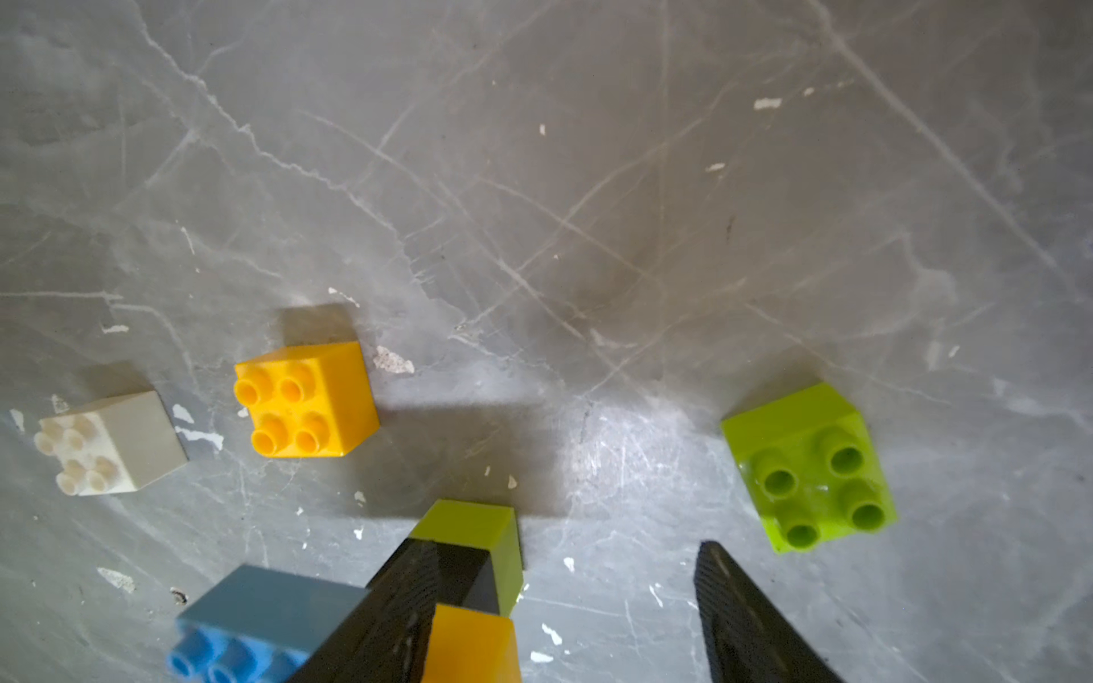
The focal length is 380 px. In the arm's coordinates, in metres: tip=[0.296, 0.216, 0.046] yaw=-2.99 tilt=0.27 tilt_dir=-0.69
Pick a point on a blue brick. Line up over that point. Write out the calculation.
Blue brick: pixel (267, 615)
Where the gripper would land: (583, 467)
Gap right in the picture ≈ -0.074 m
Gap up in the picture ≈ -0.015 m
Picture right, in the arm's axes = (cos(yaw), sin(yaw)) = (cos(-2.99), sin(-2.99)) = (-0.989, -0.151)
Picture up, in the arm's axes = (-sin(yaw), cos(yaw)) = (0.151, -0.989)
Move = gap right × picture right + gap up × picture up = -0.074 × (-0.989, -0.151) + (-0.015) × (0.151, -0.989) = (0.071, 0.026) m
New position = tip + move = (0.296, 0.216) + (0.071, 0.026) = (0.367, 0.242) m
Length of the move = √(0.071² + 0.026²) = 0.076 m
Lined up to begin with (within 0.02 m)? 0.076 ≥ 0.02, so no
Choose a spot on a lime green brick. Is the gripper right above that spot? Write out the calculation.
Lime green brick: pixel (798, 442)
Where the gripper would land: (583, 467)
Gap right in the picture ≈ 0.057 m
Gap up in the picture ≈ 0.025 m
Picture right, in the arm's axes = (cos(yaw), sin(yaw)) = (cos(-2.99), sin(-2.99)) = (-0.989, -0.151)
Picture up, in the arm's axes = (-sin(yaw), cos(yaw)) = (0.151, -0.989)
Move = gap right × picture right + gap up × picture up = 0.057 × (-0.989, -0.151) + 0.025 × (0.151, -0.989) = (-0.053, -0.033) m
New position = tip + move = (0.296, 0.216) + (-0.053, -0.033) = (0.243, 0.183) m
Length of the move = √((-0.053)² + (-0.033)²) = 0.062 m
Lined up (within 0.02 m)? 0.062 ≥ 0.02, so no
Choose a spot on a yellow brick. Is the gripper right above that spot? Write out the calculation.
Yellow brick: pixel (301, 387)
Where the gripper would land: (583, 467)
Gap right in the picture ≈ -0.083 m
Gap up in the picture ≈ 0.031 m
Picture right, in the arm's axes = (cos(yaw), sin(yaw)) = (cos(-2.99), sin(-2.99)) = (-0.989, -0.151)
Picture up, in the arm's axes = (-sin(yaw), cos(yaw)) = (0.151, -0.989)
Move = gap right × picture right + gap up × picture up = -0.083 × (-0.989, -0.151) + 0.031 × (0.151, -0.989) = (0.087, -0.018) m
New position = tip + move = (0.296, 0.216) + (0.087, -0.018) = (0.383, 0.198) m
Length of the move = √(0.087² + (-0.018)²) = 0.089 m
Lined up (within 0.02 m)? 0.089 ≥ 0.02, so no
